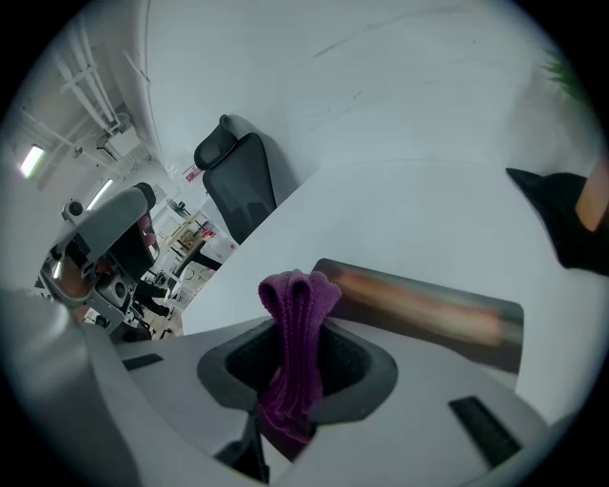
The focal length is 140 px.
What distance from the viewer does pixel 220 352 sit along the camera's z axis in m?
0.053

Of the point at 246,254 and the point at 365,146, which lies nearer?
the point at 246,254

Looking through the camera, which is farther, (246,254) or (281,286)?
(246,254)

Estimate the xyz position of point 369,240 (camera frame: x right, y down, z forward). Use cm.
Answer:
(9.0, -0.6, 18.4)

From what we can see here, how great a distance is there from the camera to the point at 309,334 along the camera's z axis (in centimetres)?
8.6

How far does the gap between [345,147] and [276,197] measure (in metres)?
0.470

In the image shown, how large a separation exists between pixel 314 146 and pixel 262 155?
0.723ft

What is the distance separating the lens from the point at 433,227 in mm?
147

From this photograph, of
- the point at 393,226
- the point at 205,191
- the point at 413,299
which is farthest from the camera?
the point at 205,191

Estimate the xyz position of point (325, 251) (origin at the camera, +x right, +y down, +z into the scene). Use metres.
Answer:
(0.033, 0.010, 0.205)

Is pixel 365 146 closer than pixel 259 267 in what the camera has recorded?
No

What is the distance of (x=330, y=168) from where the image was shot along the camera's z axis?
0.433 metres

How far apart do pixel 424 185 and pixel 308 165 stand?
40.2 cm

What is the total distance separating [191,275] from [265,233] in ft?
6.170

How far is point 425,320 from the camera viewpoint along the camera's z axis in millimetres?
93

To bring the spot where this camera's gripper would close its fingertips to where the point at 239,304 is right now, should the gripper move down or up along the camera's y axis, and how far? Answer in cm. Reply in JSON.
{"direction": "down", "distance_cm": 4.3}

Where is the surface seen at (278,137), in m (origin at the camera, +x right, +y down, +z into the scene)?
(-0.092, -0.400, 0.461)

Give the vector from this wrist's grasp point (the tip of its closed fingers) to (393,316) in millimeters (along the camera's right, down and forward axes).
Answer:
(89, 12, 3)

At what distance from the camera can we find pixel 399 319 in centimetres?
10.6

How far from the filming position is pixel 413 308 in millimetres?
105

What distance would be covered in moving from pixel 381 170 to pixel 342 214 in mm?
173

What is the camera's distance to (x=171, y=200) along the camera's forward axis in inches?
107.95

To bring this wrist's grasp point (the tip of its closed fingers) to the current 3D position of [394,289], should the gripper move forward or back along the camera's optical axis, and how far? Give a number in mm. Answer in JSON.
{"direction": "forward", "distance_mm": 19}

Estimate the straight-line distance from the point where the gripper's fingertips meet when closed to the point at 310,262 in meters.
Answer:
0.103

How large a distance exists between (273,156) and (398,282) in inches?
25.02

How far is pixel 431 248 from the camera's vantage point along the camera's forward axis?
133mm

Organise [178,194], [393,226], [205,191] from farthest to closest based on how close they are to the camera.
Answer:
1. [178,194]
2. [205,191]
3. [393,226]
